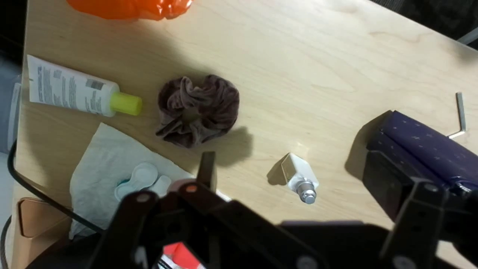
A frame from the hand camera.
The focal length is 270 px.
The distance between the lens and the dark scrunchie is 0.290 metres.
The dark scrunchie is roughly 0.088 metres across.
